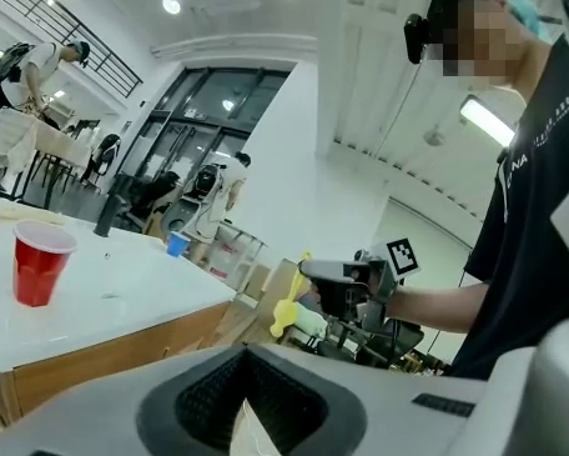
A straight line from the surface at x=145, y=90 to the surface at x=371, y=270 would be 6.82 meters long.
In this image, the depth of the surface at x=301, y=144 is roughly 3.06 meters.
Measured from the camera, the farther of the surface at x=371, y=270 and the surface at x=131, y=158 is the surface at x=131, y=158.
